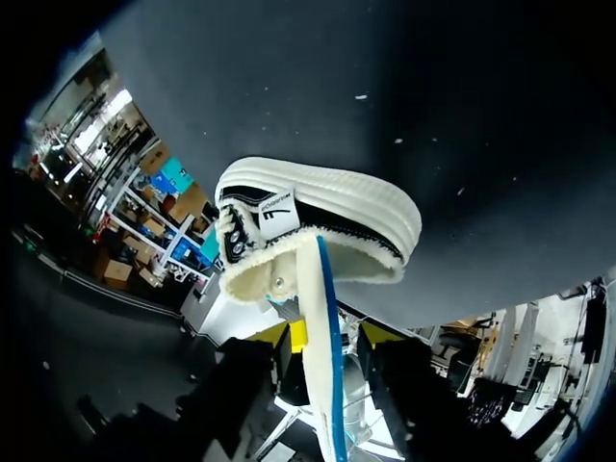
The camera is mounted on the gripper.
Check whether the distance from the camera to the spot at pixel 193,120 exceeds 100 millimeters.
Yep

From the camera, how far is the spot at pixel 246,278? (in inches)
7.6 inches

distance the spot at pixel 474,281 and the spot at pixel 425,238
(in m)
0.077 meters

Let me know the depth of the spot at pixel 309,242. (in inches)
5.4 inches

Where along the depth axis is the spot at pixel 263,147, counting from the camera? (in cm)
16.8 centimeters

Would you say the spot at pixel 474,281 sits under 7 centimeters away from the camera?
Nope

